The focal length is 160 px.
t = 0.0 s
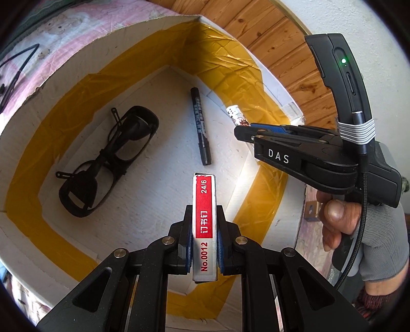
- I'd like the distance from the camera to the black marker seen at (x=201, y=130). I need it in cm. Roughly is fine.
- 23 cm
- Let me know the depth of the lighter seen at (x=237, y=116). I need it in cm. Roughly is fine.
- 19 cm
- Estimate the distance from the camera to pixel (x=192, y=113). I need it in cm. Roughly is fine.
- 24 cm
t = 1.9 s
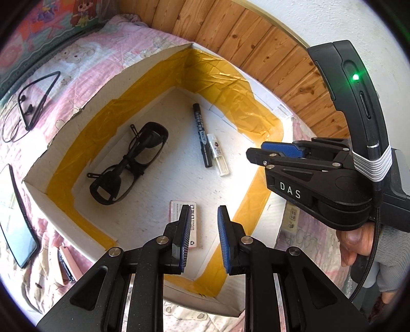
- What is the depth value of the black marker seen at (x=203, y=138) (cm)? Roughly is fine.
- 27 cm
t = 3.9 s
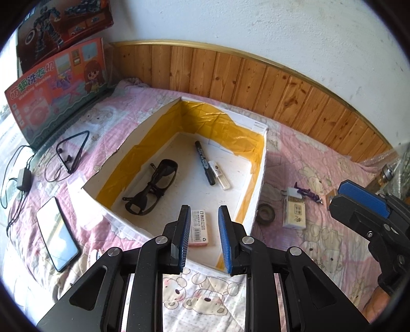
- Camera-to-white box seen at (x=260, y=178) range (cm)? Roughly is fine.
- 23 cm
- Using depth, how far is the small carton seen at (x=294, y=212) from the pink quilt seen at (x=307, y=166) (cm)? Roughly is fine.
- 21 cm
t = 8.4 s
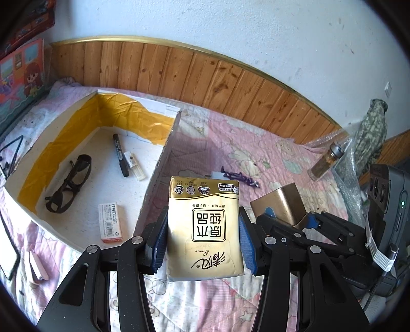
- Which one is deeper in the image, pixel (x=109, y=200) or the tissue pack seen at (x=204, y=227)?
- Pixel (x=109, y=200)
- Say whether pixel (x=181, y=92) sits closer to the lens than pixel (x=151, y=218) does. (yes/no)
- No
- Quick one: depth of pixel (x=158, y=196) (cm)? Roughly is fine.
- 30 cm
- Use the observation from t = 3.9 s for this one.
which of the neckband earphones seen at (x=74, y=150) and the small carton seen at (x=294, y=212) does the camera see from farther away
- The neckband earphones
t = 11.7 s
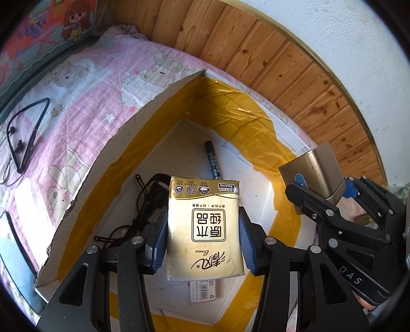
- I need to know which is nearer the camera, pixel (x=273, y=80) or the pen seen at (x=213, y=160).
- The pen seen at (x=213, y=160)
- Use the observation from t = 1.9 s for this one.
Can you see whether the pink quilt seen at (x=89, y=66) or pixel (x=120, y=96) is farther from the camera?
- The pink quilt seen at (x=89, y=66)
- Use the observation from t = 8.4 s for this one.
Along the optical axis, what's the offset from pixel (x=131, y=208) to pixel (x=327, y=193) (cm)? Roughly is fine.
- 25 cm
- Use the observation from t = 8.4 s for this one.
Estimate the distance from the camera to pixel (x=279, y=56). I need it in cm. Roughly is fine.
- 42 cm
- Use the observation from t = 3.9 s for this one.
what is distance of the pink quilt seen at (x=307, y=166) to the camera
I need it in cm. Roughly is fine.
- 43 cm
